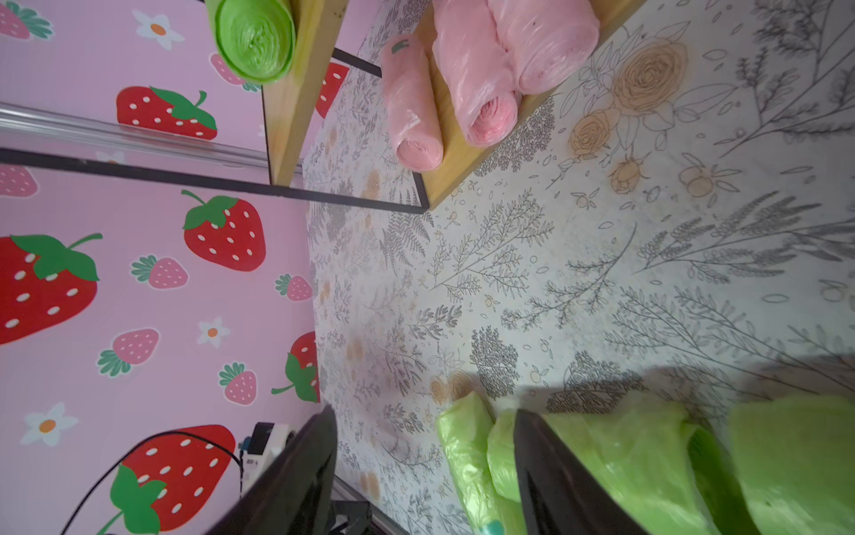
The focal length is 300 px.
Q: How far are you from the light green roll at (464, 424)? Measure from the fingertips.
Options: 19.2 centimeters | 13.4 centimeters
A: 19.2 centimeters
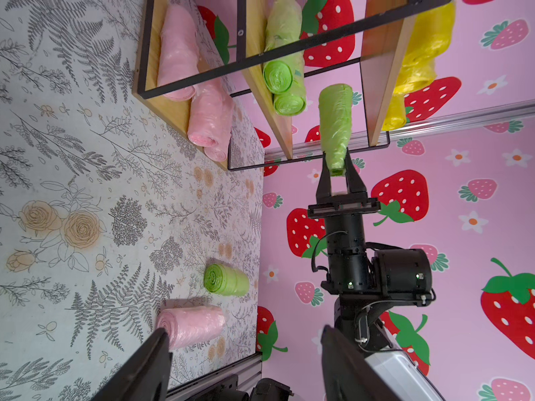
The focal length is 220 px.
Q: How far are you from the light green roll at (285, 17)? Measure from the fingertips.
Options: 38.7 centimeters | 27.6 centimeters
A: 38.7 centimeters
